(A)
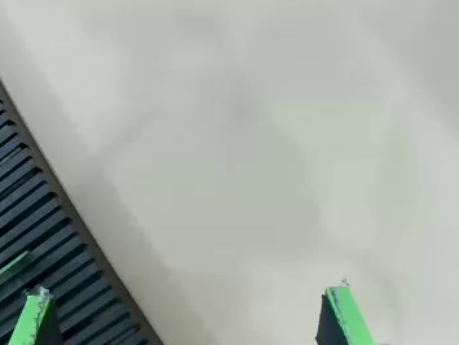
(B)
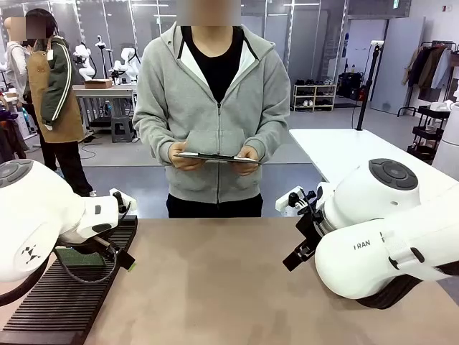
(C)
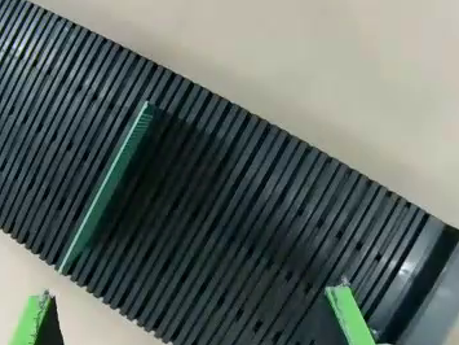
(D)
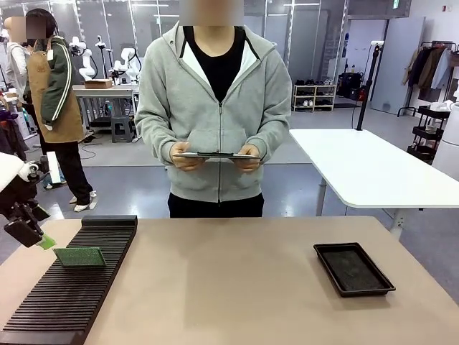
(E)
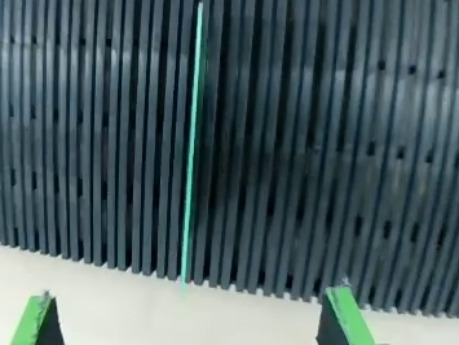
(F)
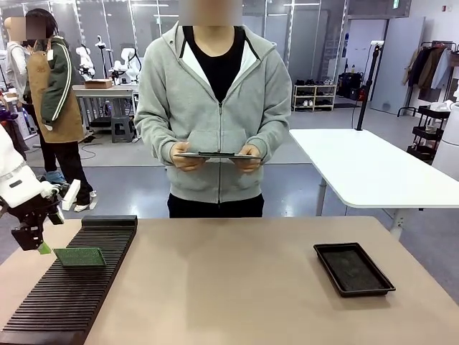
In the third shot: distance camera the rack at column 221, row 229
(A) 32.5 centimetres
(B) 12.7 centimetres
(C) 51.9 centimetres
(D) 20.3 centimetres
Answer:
A
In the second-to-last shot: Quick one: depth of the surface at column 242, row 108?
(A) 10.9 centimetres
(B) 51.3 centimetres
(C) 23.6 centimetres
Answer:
C
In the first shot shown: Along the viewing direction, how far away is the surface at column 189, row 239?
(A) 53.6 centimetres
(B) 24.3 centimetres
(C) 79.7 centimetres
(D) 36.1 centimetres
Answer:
B
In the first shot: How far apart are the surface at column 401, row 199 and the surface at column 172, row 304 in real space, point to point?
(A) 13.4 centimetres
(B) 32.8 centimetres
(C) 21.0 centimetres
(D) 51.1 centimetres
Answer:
A
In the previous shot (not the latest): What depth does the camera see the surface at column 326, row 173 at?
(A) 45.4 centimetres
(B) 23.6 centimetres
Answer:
B
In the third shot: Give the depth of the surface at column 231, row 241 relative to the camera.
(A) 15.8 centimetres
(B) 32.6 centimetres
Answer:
B
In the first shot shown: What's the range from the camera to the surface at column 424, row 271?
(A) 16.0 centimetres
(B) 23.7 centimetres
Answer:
B
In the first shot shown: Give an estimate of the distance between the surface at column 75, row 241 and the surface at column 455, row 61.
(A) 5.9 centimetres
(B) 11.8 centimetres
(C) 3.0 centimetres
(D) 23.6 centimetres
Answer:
D
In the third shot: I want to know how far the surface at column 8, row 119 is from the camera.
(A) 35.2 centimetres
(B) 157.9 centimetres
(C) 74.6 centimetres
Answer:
A
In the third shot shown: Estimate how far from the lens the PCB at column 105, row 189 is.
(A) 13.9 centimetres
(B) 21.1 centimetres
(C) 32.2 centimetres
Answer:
C
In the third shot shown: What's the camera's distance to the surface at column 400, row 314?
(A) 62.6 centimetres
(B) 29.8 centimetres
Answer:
B
